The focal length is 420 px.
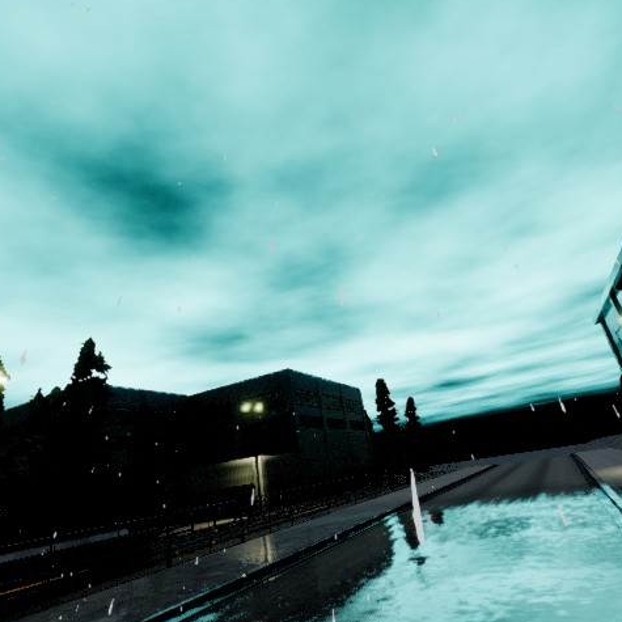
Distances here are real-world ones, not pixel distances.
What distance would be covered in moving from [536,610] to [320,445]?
157 feet

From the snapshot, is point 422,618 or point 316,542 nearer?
point 422,618

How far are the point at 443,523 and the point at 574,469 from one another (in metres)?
27.1

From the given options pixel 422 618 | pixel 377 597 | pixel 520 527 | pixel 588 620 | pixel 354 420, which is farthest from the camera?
pixel 354 420

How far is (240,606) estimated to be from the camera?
1152 centimetres

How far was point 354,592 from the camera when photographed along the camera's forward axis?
11.3 m

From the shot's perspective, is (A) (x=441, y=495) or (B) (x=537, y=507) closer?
(B) (x=537, y=507)

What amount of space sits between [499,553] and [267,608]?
7142 millimetres

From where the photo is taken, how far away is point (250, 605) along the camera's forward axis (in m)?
11.5

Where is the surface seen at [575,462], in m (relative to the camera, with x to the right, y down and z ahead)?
(29.86, 17.20, 48.93)

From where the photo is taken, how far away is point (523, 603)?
28.9ft

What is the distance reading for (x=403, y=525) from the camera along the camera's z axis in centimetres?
2149

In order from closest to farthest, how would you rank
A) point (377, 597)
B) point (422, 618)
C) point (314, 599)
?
point (422, 618)
point (377, 597)
point (314, 599)

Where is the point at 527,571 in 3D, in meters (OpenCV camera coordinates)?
(5.38, 6.52, 10.87)

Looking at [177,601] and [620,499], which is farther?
[620,499]

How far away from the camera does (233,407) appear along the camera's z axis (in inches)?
2156

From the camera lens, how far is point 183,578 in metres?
15.1

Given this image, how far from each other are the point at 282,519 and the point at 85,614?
68.3 ft

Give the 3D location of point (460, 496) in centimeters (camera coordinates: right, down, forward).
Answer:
(1074, 1347, 3116)

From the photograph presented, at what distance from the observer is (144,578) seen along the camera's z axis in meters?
16.3

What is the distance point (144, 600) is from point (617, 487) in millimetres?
21842

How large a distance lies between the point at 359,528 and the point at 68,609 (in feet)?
44.7

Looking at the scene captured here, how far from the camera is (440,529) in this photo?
1877 cm
